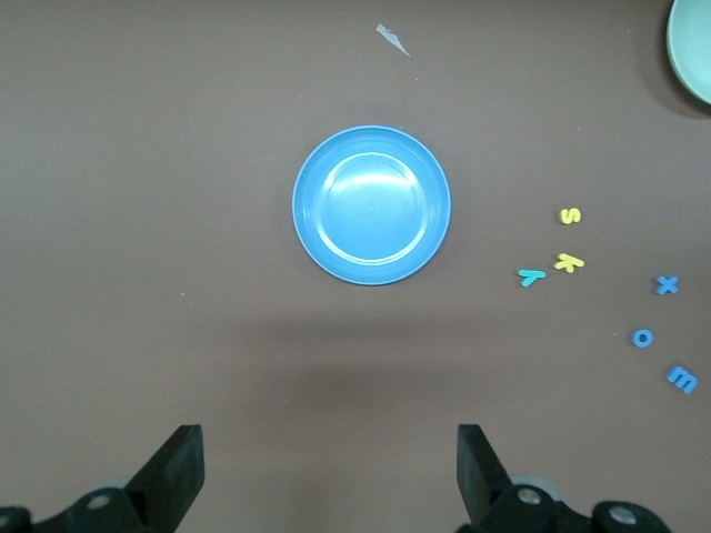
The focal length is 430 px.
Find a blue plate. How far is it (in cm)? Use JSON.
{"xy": [371, 205], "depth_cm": 55.4}
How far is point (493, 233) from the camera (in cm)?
56.4
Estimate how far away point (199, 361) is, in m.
0.588
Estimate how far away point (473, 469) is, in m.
0.127
